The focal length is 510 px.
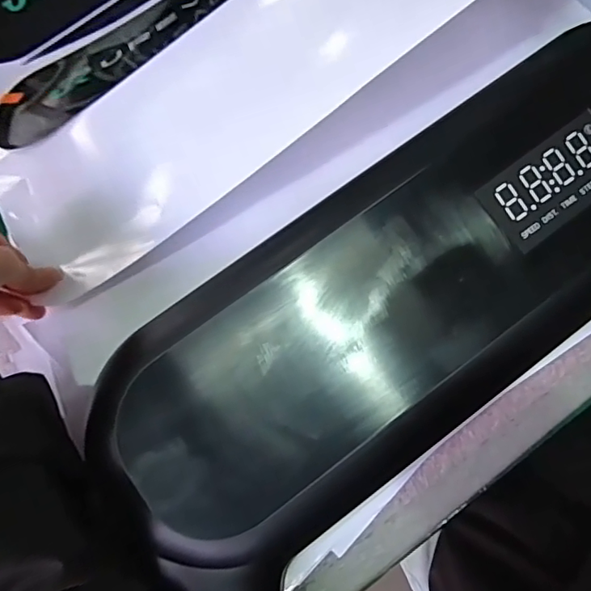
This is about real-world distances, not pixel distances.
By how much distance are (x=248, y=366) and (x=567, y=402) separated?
0.675ft

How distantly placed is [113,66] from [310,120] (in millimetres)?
174

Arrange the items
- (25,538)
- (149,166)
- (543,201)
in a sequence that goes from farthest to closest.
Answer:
(149,166) → (543,201) → (25,538)

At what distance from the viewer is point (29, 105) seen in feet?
1.463

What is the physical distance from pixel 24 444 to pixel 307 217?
0.637 feet

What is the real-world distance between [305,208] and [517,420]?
0.642 feet

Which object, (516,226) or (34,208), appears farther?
(34,208)

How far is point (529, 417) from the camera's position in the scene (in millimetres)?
310

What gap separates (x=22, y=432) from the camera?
27.4 cm

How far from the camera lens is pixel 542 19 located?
36.4 cm

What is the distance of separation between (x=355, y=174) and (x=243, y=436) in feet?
0.589

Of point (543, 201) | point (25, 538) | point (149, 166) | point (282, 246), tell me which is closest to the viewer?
point (25, 538)

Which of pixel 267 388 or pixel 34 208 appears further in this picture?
pixel 34 208

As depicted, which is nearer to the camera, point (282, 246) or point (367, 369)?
point (367, 369)

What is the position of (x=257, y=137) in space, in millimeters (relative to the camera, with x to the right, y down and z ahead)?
(-23, -107, 365)

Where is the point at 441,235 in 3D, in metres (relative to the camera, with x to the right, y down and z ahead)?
(0.090, -0.036, 0.302)

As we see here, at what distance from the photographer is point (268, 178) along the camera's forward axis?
359mm

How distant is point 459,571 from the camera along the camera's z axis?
1.499 feet

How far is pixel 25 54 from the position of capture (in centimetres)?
48.9

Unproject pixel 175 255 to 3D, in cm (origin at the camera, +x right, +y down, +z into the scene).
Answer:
(-7.5, -2.6, 36.1)

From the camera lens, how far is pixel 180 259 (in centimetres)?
35.8

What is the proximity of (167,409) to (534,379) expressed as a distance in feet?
0.736

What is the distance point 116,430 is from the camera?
0.311 meters
